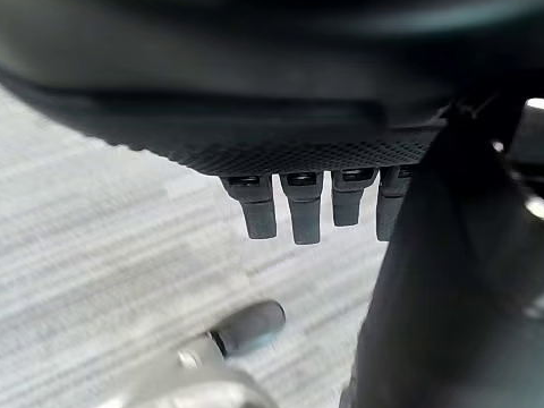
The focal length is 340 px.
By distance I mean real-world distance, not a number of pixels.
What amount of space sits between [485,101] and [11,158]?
2.399ft

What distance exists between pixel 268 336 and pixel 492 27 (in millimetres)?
587

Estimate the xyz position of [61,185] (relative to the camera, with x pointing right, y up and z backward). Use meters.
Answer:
(-0.342, 0.031, -0.622)

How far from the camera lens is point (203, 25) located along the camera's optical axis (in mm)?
49

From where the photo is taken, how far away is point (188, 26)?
0.05 m

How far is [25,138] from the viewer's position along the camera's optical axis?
0.64m

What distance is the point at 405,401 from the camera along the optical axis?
0.07 metres

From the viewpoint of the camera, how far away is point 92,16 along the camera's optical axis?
51mm

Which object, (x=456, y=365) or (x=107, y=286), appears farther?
(x=107, y=286)

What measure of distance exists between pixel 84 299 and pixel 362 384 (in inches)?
23.38

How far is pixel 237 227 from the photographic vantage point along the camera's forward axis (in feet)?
1.99

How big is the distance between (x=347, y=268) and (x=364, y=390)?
23.18 inches

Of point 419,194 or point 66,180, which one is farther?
point 66,180

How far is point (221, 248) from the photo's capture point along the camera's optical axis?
1.969 ft

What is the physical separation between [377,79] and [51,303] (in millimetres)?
645

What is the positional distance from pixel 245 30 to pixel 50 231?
65.1cm

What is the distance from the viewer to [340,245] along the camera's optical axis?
2.128 feet

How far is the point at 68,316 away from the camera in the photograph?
56.9 cm

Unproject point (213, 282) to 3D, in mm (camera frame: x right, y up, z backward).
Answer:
(-94, -130, -587)

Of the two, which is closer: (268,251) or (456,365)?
(456,365)

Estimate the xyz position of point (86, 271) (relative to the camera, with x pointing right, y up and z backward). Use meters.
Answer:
(-0.286, -0.105, -0.586)
